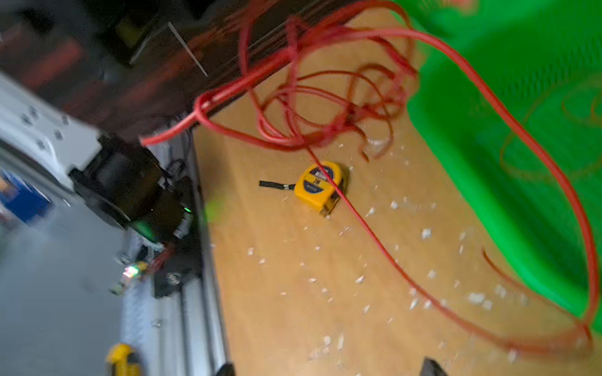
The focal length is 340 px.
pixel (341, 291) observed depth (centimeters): 34.0
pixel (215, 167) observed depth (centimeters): 57.6
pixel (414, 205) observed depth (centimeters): 35.6
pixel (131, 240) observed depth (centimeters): 53.4
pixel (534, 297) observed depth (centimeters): 25.8
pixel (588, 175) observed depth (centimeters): 28.3
